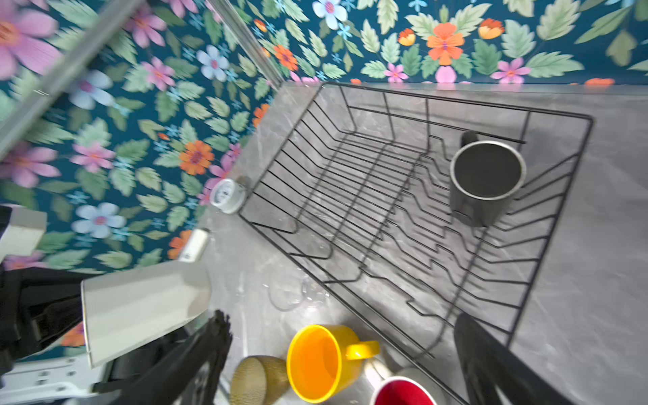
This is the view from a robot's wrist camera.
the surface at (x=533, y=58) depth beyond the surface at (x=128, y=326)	18.6 centimeters
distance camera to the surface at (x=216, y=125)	75.1 centimeters
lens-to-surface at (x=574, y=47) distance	37.3 centimeters
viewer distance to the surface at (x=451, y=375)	31.1 centimeters
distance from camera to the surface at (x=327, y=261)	46.0 centimeters
